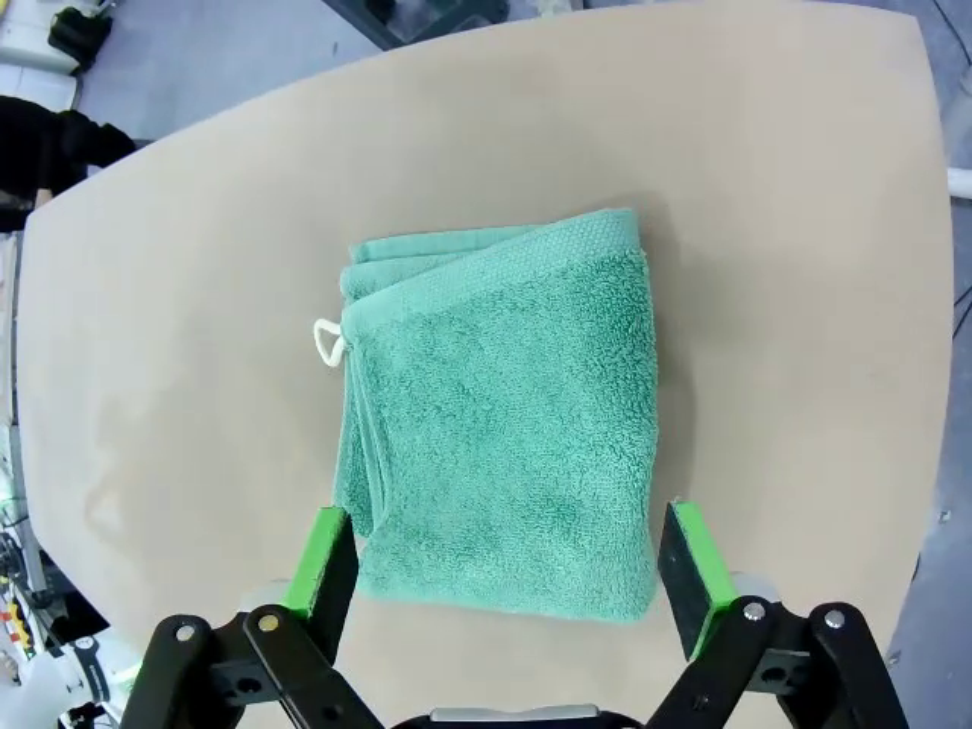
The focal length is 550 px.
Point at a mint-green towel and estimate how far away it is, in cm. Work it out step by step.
Pixel: (501, 426)
Edges: (491, 607), (502, 228)
Span in pixels = √((502 - 491)² + (607 - 228)²) = 379 px
Actual span ≈ 18.8 cm
Distance from the camera = focal length · actual span / span in pixels = 550 · 18.8 / 379 = 27.3 cm
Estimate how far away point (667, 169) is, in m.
0.241
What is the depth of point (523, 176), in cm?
27.6
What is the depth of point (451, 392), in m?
0.273
